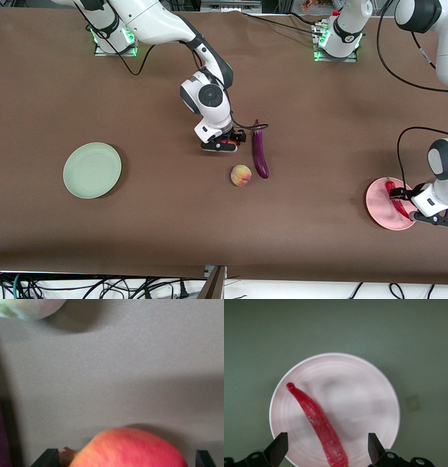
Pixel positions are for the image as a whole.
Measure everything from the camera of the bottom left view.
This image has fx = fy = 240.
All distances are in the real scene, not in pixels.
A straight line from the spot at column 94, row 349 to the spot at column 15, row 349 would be 0.064 meters long.
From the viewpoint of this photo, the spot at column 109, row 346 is 0.174 meters away.
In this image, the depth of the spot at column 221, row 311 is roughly 0.149 meters.
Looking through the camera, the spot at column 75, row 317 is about 0.178 meters away.
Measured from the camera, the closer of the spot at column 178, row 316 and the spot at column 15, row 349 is the spot at column 178, row 316.
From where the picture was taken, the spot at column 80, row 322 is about 0.178 meters away.
